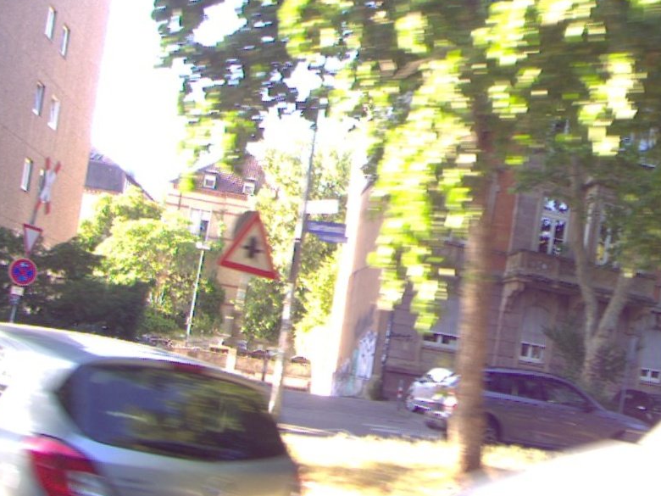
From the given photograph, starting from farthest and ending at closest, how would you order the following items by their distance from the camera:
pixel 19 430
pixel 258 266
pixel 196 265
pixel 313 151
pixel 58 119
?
pixel 196 265 → pixel 58 119 → pixel 313 151 → pixel 258 266 → pixel 19 430

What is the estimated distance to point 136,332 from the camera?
22536 mm

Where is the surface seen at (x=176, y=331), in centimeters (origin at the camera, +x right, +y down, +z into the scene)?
(-1246, 679, 7197)

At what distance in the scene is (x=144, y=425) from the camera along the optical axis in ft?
12.6

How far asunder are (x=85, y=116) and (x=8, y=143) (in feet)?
28.4

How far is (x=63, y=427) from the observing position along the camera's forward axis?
3654 millimetres

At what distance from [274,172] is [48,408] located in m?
70.1

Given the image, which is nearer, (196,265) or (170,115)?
(170,115)

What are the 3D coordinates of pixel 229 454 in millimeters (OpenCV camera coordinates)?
(-472, 945, 4001)

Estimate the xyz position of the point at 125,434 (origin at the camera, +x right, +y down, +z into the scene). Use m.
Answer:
(-0.88, 0.79, 3.78)

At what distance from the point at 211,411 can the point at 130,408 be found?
1.20 feet

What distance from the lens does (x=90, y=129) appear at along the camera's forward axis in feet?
134

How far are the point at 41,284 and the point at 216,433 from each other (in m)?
18.6

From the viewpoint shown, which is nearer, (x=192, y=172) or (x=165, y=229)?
(x=192, y=172)

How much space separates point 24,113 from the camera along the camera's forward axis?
32849 millimetres

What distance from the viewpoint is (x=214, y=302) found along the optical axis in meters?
79.1

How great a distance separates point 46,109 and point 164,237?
3982 centimetres

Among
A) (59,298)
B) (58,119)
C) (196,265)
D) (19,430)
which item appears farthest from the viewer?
(196,265)

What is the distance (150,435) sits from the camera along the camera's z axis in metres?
3.87

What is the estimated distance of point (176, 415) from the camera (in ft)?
13.0

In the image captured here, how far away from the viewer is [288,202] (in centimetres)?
7004

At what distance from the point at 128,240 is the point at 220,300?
9910 millimetres

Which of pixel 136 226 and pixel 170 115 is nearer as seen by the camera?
pixel 170 115
